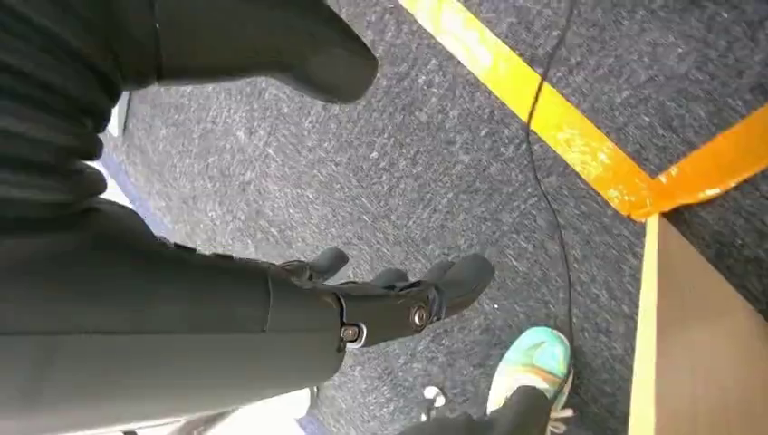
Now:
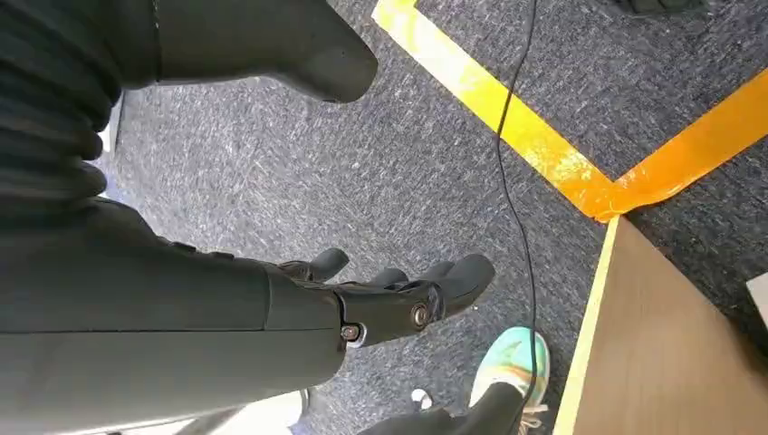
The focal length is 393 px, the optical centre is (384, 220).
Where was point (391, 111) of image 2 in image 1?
[414, 98]
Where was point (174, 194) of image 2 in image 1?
[183, 181]
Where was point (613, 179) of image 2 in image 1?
[653, 176]
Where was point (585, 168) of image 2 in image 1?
[622, 162]
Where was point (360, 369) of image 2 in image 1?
[371, 363]
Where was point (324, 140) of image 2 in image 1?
[341, 128]
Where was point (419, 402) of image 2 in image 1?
[432, 400]
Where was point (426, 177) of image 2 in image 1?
[448, 168]
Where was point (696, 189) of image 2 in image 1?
[746, 188]
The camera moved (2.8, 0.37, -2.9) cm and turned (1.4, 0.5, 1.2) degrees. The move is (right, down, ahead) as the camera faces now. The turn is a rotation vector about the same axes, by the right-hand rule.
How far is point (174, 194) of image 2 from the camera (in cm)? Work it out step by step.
Match in image 1: (183, 181)
Lens distortion: small
Without the rotation = (183, 181) rotated by (-1.4, -0.5, -1.2) degrees = (178, 195)
Shift in x = 178 − 174 = 4 px, too small to triangulate
Depth by eye ≈ 121.5 cm
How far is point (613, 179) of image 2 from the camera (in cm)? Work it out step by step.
Match in image 1: (653, 176)
Lens distortion: small
Without the rotation = (653, 176) rotated by (-1.4, -0.5, -1.2) degrees = (646, 180)
Shift in x = 646 − 613 = 33 px
Pixels from centre = 646 − 384 = 262 px
Depth = (focal length × move right − pixels from centre × move ahead) ÷ shift = (393 × 2.8 − 262 × (-2.9)) ÷ 33 = (1100.4 − (-759.8)) ÷ 33 = 1860.2 ÷ 33 = 56.4 cm
